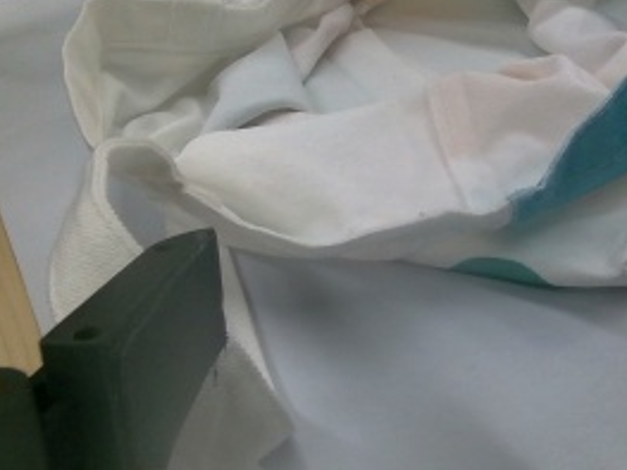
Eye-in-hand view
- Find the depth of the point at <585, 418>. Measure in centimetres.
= 14.0
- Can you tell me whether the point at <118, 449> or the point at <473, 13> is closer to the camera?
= point at <118, 449>
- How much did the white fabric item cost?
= Can't tell from the photo
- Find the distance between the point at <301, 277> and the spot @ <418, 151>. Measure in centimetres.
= 7.5
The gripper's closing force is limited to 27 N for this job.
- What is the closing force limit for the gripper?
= The closing force limit is 27 N.
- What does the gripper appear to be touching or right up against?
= The white fabric
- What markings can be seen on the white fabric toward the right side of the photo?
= Teal and pale pink patches
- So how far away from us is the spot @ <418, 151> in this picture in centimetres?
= 22.1
